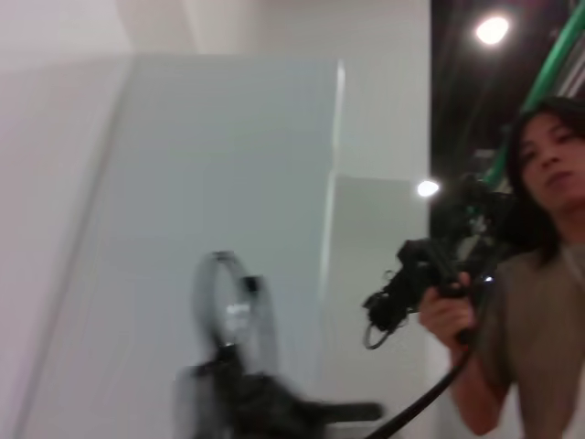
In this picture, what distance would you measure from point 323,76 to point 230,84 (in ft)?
0.537

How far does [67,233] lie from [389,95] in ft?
5.481

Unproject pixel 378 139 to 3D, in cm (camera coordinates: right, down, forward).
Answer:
(35.2, -31.8, 212.7)

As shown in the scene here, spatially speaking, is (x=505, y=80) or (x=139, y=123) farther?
(x=505, y=80)

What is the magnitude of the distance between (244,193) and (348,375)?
1027 millimetres

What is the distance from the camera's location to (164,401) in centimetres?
75.3

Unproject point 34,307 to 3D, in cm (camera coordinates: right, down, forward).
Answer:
(-33.4, 11.3, 74.5)

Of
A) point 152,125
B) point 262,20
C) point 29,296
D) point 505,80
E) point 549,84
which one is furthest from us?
point 505,80

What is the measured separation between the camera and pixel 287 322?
31.53 inches

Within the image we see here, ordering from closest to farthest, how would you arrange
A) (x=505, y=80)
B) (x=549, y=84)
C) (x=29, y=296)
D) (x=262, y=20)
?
1. (x=29, y=296)
2. (x=262, y=20)
3. (x=549, y=84)
4. (x=505, y=80)

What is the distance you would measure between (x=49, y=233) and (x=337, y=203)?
1338 millimetres

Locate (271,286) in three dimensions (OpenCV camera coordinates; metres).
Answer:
(-0.022, 0.095, 0.822)

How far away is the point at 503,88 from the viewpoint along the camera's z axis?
415.7 cm

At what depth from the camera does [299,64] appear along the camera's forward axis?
1.000 m

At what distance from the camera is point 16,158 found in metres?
0.680

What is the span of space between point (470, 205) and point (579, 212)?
0.292 meters

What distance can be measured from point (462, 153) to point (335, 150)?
170.35 inches

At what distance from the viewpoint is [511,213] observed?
3.897ft

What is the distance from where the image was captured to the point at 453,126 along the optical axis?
475.6cm

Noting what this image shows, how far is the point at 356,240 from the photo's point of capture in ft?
6.356

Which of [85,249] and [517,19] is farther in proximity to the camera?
[517,19]

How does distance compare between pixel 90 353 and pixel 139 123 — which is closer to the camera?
pixel 90 353

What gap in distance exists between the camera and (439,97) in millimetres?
4547
